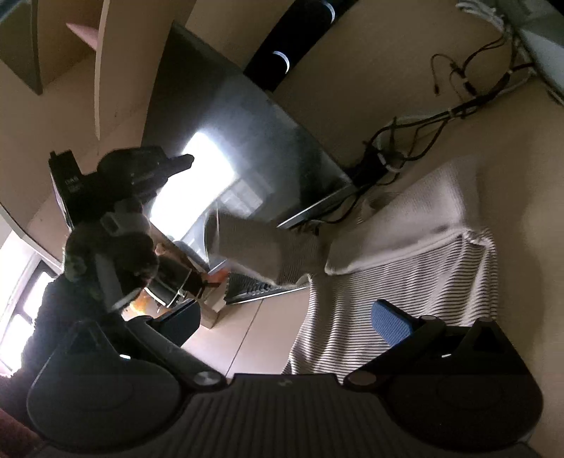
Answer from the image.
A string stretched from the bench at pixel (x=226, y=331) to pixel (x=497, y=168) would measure 735 mm.
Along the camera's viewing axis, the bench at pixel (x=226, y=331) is 712 mm out.
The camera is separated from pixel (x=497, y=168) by 262 mm.
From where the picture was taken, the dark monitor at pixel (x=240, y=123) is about 401 mm away.
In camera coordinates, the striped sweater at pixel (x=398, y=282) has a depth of 315 mm.
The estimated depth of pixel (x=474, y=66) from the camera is 288 mm.
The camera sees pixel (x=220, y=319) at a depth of 817 mm.
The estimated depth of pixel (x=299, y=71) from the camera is 466 mm.
